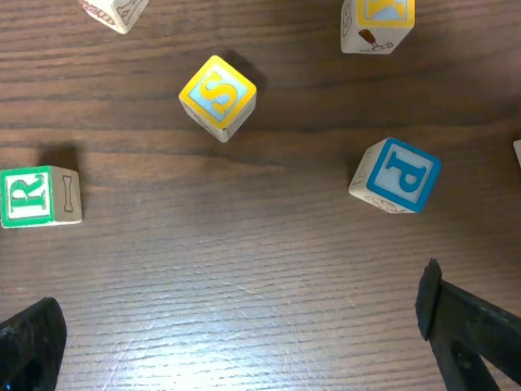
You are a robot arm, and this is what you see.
> Is the cube @ (x=38, y=189) located at the right of the gripper, in this picture? Yes or no?
no
> remaining end effector advance to the cube @ (x=38, y=189)?
9.1 centimeters
> Required end-effector translation to the block @ (x=219, y=93)?
0.8 centimeters left; 4.3 centimeters up; 11.3 centimeters forward
